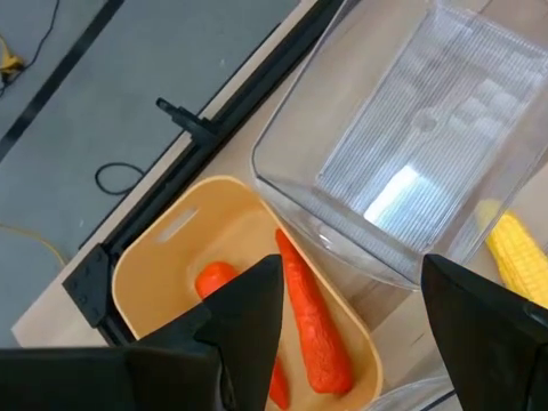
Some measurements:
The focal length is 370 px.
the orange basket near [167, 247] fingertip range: 25.7 cm
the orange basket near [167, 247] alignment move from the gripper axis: left by 14.3 cm, then down by 8.5 cm
